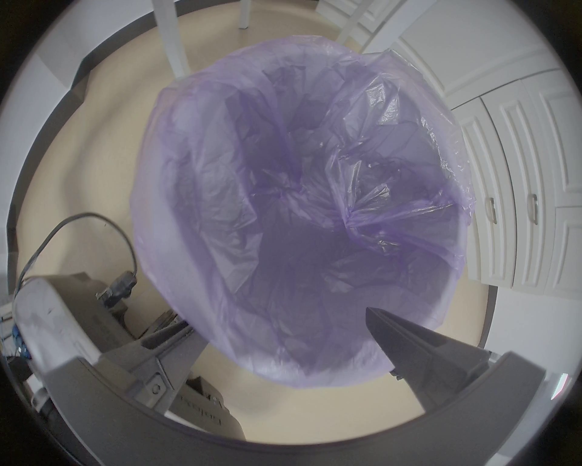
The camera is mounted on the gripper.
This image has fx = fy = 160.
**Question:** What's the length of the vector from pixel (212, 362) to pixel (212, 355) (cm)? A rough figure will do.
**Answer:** 2 centimetres.

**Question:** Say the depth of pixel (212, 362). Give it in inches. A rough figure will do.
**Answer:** 10 inches.

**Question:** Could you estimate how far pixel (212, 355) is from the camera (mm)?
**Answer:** 268 millimetres.

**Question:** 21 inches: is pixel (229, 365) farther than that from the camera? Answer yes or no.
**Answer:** No.

